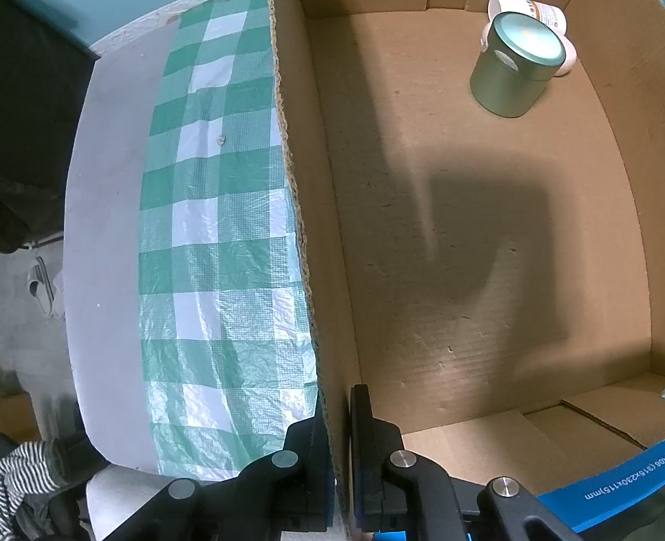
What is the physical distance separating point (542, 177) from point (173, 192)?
9.58 inches

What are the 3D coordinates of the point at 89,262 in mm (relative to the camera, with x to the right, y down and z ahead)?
(-195, -12, 217)

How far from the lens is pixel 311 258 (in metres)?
0.09

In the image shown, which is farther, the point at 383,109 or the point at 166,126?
the point at 166,126

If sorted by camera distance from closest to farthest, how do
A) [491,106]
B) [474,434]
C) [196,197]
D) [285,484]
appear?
[285,484] < [474,434] < [491,106] < [196,197]

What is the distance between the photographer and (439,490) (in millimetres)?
59

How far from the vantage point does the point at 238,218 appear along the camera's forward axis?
0.20 m

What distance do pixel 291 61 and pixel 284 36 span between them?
0.036ft

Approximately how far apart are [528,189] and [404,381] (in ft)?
0.46

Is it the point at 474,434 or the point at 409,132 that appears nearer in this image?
the point at 474,434

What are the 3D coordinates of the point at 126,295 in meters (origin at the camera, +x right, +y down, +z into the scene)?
(-0.149, 0.014, 0.209)

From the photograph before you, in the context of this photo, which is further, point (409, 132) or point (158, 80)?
point (158, 80)

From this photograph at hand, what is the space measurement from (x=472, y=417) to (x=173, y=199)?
0.24m

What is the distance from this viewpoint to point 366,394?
10.8 cm

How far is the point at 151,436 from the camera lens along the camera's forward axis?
0.20 m

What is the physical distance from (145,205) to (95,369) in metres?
0.14

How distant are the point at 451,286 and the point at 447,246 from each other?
0.88 inches

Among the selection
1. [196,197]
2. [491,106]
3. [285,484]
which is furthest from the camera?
[196,197]

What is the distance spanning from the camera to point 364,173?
0.614ft

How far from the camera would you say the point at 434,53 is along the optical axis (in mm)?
191

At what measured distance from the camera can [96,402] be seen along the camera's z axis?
20.9cm

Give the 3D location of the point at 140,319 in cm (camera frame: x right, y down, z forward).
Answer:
(-13.6, 3.1, 20.6)

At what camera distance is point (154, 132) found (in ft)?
0.71
